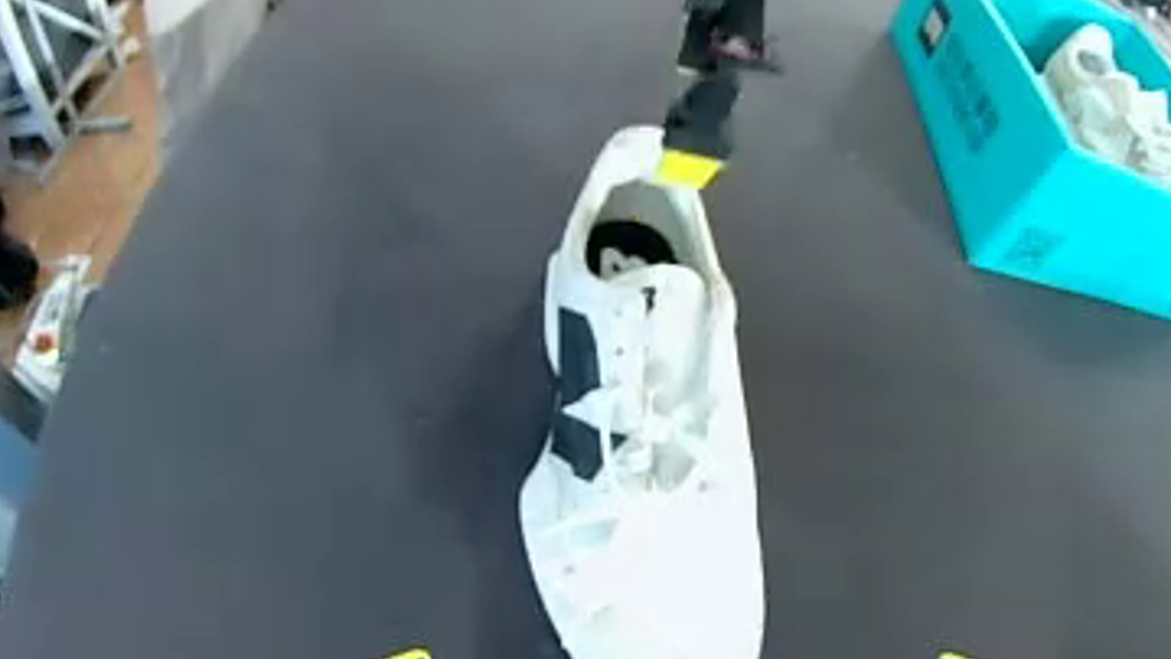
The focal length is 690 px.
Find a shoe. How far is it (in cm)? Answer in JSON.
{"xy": [660, 432], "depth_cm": 29.2}
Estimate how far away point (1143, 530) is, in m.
0.429
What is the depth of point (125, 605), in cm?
27.0
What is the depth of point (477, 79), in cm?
49.0
